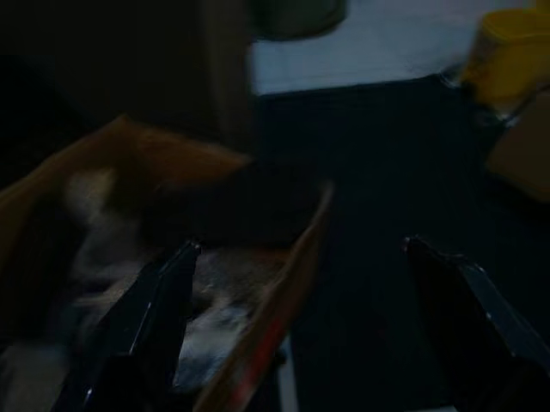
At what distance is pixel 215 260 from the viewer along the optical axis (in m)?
0.391

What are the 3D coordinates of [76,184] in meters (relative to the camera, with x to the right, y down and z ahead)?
(-0.243, -0.024, 0.421)

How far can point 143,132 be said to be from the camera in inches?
19.24

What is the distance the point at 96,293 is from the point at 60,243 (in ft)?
0.237

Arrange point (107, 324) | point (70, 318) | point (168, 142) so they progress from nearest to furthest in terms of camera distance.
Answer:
1. point (107, 324)
2. point (70, 318)
3. point (168, 142)

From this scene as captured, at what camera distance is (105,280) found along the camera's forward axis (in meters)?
0.393

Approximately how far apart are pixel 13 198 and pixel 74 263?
0.391ft

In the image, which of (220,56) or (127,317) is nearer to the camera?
(127,317)

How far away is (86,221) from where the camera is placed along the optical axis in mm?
402

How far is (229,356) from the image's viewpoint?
261 millimetres

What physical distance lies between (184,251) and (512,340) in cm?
7.9

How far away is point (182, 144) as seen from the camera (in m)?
0.461

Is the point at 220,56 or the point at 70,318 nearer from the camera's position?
the point at 70,318

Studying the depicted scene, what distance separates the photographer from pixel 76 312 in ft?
1.210

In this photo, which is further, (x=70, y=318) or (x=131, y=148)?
(x=131, y=148)

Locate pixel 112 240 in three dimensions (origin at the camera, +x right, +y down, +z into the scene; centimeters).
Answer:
(-20.0, 4.3, 42.1)

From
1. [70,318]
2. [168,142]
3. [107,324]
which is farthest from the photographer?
[168,142]

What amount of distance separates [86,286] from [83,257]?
0.032m

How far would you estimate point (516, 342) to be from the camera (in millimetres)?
66

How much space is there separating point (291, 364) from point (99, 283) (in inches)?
21.17

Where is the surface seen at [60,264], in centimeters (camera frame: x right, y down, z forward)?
(-24.1, 6.6, 38.6)

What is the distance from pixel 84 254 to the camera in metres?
0.398

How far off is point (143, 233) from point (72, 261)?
83 millimetres
